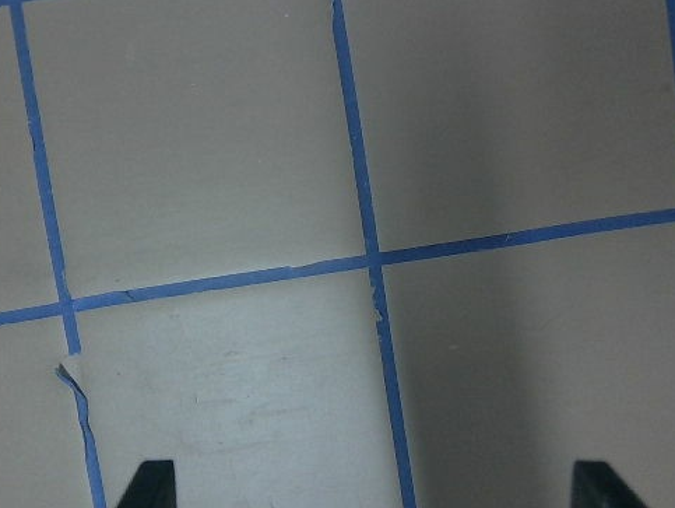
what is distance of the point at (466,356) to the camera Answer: about 49.5 cm
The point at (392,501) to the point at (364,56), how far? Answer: about 34.0 cm
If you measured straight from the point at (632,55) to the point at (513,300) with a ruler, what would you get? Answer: about 19.9 cm
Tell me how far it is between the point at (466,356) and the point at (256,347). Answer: about 16.0 cm
